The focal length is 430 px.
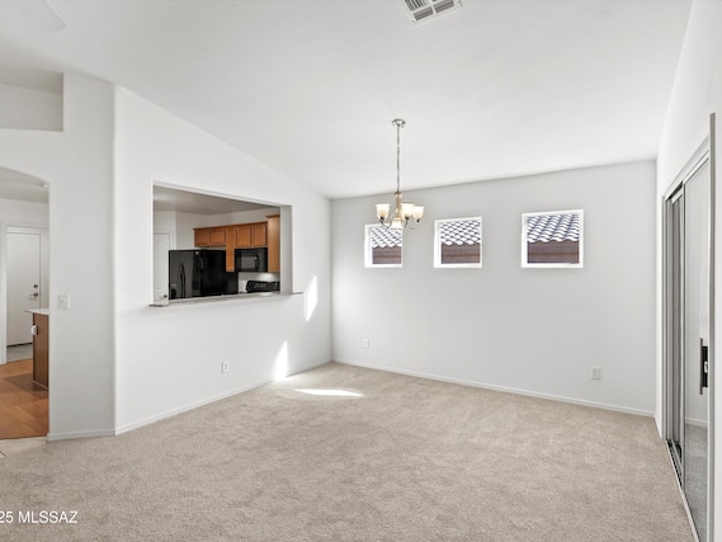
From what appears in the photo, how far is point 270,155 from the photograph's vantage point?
4.86 meters

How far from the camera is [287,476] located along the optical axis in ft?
9.62

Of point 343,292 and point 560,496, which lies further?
point 343,292

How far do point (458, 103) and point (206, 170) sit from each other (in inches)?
103

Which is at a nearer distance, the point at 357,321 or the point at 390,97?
the point at 390,97

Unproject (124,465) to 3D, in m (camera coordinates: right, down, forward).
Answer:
(-1.69, 1.40, 3.13)

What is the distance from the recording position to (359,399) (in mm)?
4615

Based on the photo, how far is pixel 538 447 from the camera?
132 inches

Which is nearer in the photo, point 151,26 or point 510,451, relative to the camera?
point 151,26

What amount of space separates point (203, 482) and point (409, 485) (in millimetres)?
1358

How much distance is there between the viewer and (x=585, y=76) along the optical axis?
2.76 m

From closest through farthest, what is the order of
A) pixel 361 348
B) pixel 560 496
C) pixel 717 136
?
1. pixel 717 136
2. pixel 560 496
3. pixel 361 348

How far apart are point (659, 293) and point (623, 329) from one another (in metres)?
0.60

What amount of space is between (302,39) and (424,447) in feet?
10.1

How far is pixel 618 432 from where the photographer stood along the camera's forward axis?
11.9 feet

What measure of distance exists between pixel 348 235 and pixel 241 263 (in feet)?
7.49

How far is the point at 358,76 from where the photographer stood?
10.1 feet

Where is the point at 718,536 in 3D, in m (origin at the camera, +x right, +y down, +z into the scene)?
(1.38, 1.02, 1.61)

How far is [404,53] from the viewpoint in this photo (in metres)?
2.74

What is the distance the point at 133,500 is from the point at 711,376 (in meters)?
3.15

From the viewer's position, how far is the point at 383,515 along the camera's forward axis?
2.47 meters

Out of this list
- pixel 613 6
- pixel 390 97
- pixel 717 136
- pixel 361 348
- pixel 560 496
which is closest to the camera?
pixel 717 136

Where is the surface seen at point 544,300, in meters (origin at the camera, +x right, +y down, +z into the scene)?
(1.98, 0.31, 4.54)
